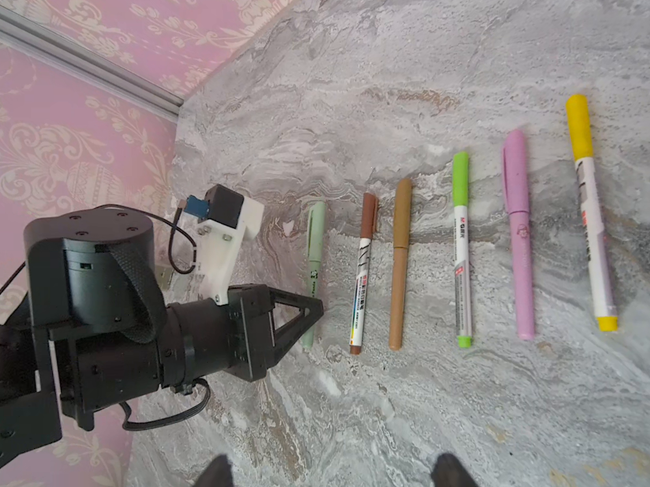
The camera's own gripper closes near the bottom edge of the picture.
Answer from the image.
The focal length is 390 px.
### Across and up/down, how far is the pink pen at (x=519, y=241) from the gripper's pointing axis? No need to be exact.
Right by 0.13 m / down by 0.02 m

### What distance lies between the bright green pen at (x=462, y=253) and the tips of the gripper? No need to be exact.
About 0.23 m

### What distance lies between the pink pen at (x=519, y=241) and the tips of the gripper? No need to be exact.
About 0.22 m

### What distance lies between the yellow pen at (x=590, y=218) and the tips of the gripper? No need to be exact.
About 0.22 m

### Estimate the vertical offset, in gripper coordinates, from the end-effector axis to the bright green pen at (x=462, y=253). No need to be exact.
Down by 0.04 m

